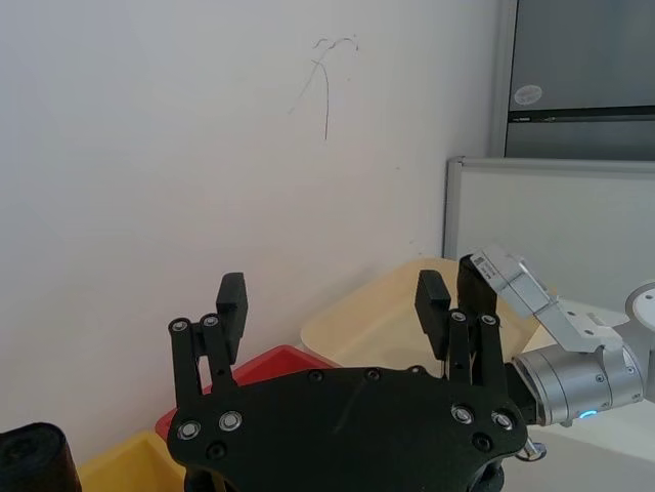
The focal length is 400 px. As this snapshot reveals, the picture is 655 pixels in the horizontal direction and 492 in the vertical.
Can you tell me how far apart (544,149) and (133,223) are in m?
1.075

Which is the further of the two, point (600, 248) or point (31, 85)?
point (600, 248)

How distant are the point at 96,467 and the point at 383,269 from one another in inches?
23.13

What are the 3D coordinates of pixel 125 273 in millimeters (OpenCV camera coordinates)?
(-203, 33, 399)

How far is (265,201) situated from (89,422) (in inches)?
12.18

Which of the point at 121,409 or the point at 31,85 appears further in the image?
the point at 121,409

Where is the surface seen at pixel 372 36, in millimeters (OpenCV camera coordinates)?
(69, -326, 643)

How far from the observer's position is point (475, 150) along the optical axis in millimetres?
1097

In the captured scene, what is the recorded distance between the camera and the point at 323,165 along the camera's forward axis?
0.614 m

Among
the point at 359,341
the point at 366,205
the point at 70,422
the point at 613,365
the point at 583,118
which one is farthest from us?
the point at 583,118

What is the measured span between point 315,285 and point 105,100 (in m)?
0.398

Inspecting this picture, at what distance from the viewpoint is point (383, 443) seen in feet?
0.323

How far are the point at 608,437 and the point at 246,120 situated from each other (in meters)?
0.591

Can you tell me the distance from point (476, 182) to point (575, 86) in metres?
0.387

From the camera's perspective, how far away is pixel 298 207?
1.927 feet

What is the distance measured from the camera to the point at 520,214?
2.977 ft

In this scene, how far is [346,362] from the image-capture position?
61.2 cm

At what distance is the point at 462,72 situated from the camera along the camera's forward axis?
933 millimetres

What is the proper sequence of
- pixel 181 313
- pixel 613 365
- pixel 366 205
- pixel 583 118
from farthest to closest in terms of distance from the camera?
pixel 583 118, pixel 366 205, pixel 181 313, pixel 613 365

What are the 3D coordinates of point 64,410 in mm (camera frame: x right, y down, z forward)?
(-245, 158, 371)

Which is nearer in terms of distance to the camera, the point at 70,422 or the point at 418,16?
the point at 70,422

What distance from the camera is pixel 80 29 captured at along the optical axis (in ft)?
1.084

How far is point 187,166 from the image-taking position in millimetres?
434
